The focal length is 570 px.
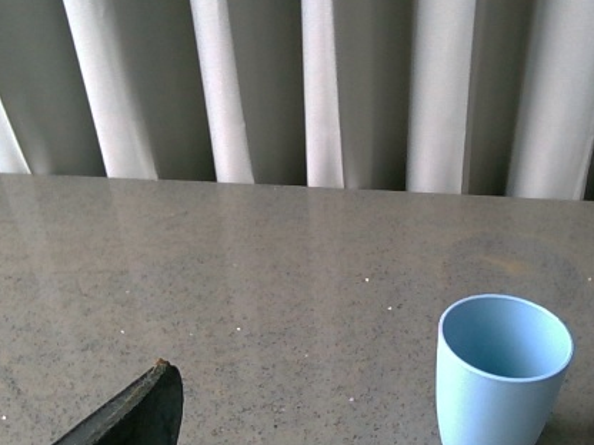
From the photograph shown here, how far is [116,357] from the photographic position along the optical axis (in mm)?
477

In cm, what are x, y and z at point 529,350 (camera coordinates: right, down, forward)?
(15.0, 8.2, 35.1)

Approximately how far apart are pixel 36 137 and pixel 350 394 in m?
0.590

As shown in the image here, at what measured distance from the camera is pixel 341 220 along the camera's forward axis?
678 millimetres

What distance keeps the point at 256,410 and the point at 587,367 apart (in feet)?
0.876

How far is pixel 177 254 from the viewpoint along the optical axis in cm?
62.2

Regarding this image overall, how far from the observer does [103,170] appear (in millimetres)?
842

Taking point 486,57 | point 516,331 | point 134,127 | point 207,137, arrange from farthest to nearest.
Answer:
1. point 207,137
2. point 134,127
3. point 486,57
4. point 516,331

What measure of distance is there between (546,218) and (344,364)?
1.166 feet

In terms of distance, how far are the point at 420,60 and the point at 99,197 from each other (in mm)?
437

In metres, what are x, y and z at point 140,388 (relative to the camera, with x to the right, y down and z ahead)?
(-0.024, 0.026, 0.090)

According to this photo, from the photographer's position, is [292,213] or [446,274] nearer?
[446,274]

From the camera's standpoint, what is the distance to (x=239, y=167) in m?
0.764

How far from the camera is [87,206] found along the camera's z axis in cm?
74.1

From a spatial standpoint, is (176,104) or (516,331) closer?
(516,331)

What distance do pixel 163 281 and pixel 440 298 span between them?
10.66 inches

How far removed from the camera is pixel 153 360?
1.549 feet

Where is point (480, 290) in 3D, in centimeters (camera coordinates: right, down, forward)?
(17.8, 6.6, 53.5)

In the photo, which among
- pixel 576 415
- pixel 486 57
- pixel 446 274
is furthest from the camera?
pixel 486 57

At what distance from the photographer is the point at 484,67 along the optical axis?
0.648 meters

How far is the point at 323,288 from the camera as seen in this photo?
21.63 inches

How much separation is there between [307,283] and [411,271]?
107mm

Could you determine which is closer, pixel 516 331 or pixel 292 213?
pixel 516 331
